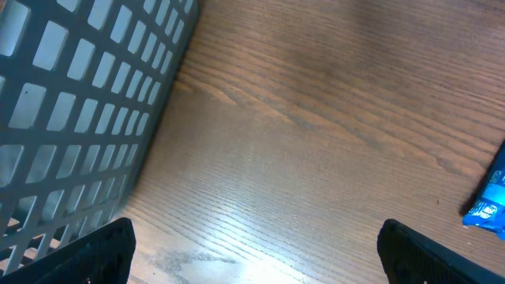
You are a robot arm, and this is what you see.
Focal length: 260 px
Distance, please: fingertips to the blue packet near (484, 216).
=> 30 centimetres.
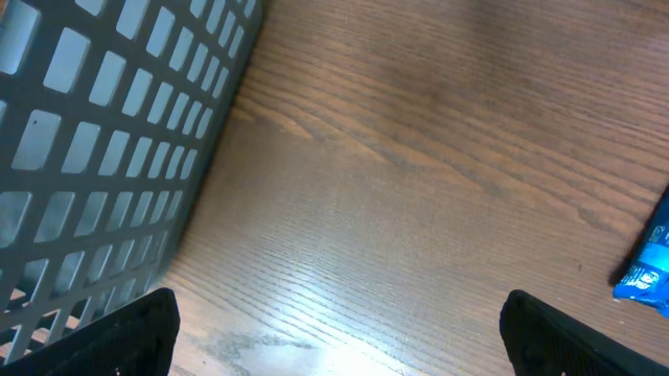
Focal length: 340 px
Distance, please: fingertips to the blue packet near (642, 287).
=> 30 centimetres.
